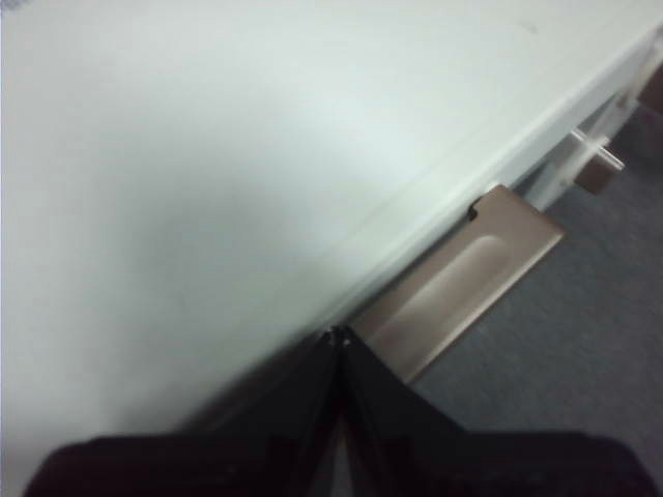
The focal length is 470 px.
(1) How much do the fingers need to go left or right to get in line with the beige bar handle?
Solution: 0.031 m to the right.
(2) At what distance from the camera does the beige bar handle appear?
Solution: 0.131 m.
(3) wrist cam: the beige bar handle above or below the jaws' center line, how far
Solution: 0.016 m up.
